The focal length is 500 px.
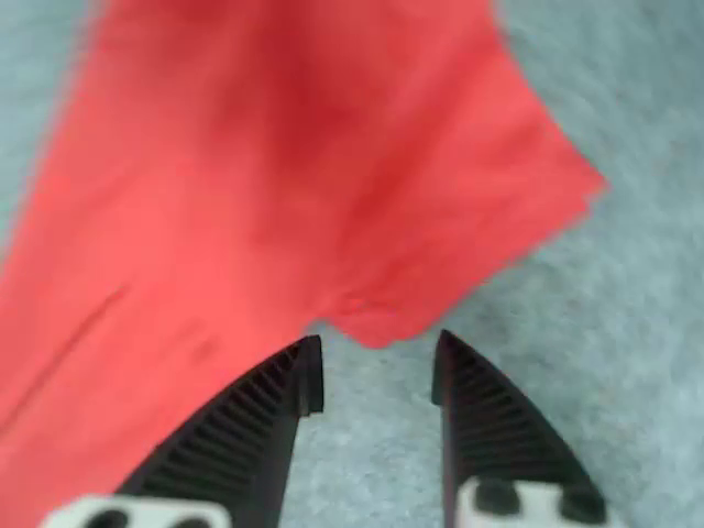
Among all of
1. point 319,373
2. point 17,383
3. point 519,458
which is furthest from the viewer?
point 17,383

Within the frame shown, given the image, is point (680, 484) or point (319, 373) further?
point (680, 484)

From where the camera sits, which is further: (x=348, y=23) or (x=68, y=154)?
(x=68, y=154)

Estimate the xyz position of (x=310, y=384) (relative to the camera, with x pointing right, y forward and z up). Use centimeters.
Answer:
(-1.0, 12.3, -3.0)

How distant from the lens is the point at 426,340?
0.219m

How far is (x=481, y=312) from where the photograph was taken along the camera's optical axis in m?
0.214

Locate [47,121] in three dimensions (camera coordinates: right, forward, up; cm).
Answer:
(-12.9, 21.3, 6.1)

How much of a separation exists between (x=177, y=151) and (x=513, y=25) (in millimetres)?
143

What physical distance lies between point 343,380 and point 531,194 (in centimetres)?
11.5

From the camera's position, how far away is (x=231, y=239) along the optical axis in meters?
0.217

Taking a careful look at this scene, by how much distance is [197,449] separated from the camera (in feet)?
0.294

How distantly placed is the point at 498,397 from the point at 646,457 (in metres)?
0.168

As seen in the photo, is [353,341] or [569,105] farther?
[353,341]

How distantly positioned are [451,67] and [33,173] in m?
0.184

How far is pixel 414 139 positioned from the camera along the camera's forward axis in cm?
19.9

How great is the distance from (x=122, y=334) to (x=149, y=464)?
0.541ft

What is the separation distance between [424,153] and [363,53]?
1.77 inches

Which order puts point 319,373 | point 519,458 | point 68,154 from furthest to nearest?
point 68,154 > point 319,373 > point 519,458

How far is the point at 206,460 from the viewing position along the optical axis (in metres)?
0.088

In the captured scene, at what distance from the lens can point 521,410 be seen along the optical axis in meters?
0.096

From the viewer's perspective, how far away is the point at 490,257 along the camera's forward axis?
20.8 cm

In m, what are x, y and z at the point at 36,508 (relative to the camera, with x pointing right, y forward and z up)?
(-0.167, 0.263, -0.130)

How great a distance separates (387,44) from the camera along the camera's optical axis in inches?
7.50
